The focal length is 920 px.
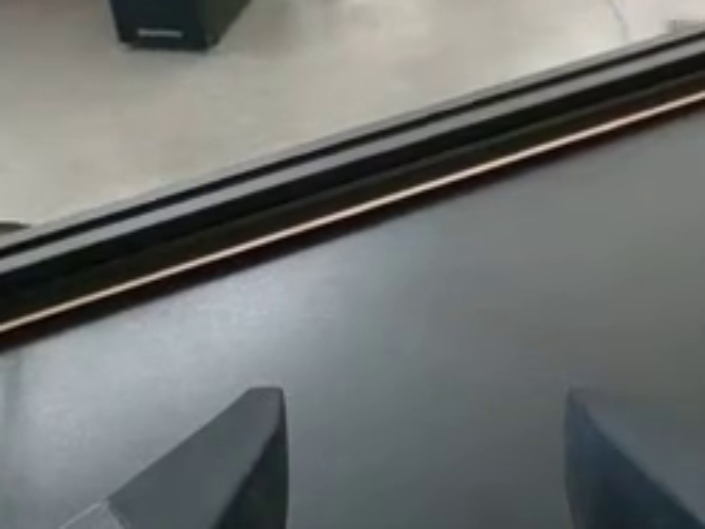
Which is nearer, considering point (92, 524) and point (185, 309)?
point (92, 524)

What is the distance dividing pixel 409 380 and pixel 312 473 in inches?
1.63

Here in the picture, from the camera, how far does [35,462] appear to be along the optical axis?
25.5 centimetres

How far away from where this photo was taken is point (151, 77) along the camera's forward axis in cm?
213.3

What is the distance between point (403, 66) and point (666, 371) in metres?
1.902

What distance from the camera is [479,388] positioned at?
0.262 m

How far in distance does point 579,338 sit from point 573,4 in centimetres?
218.5

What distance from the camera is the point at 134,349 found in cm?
28.6

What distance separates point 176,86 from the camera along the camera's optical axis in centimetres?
209.1

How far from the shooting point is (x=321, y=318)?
289 mm

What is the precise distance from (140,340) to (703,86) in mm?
246

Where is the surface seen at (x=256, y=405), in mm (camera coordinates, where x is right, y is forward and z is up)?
(-10, 99, -15)

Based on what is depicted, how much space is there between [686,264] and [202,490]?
0.812 feet

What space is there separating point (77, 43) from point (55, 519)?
2234mm

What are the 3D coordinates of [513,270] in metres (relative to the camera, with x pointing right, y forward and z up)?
(0.052, 0.299, -0.002)

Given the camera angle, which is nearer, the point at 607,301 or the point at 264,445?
the point at 264,445

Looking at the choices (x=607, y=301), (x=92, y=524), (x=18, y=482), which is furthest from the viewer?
(x=607, y=301)

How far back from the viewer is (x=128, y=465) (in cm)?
25.1

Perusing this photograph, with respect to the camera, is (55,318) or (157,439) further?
(55,318)

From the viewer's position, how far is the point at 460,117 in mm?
339

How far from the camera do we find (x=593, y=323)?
0.277 m

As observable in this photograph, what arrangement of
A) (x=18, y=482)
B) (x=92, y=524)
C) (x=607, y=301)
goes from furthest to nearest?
(x=607, y=301) > (x=18, y=482) > (x=92, y=524)

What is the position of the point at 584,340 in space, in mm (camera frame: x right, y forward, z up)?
(68, 272, -23)
